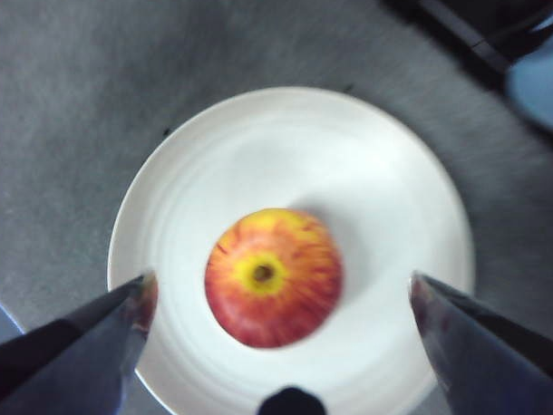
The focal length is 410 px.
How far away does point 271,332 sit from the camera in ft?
0.600

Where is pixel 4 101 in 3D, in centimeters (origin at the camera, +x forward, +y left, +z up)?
(28.5, 18.7, 7.3)

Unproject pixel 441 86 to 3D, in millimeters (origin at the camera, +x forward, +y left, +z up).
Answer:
(254, -103, 76)

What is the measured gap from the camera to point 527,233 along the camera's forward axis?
0.238m

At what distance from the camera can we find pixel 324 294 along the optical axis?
0.592 feet

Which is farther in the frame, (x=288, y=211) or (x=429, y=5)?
(x=429, y=5)

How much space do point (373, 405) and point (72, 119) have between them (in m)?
0.257

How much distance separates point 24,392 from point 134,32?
26.2 cm

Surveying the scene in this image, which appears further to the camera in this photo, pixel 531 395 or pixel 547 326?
pixel 547 326

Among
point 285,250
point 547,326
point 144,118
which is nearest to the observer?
point 285,250

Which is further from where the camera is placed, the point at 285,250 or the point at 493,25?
the point at 493,25

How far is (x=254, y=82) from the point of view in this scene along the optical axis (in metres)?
0.267

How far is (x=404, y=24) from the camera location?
0.261m

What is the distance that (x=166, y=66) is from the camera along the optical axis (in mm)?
275

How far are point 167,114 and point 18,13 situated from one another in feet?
0.452

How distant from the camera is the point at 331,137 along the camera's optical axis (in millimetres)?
242

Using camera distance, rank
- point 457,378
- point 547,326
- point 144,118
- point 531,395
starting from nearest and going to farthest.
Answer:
point 531,395, point 457,378, point 547,326, point 144,118

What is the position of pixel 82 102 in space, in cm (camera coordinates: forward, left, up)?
(27.9, 13.1, 7.1)

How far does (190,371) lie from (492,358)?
18.5 centimetres

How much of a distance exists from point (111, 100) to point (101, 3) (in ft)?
0.235

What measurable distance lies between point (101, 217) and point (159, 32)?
130 millimetres

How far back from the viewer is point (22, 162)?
0.278 meters

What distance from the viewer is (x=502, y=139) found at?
246 millimetres
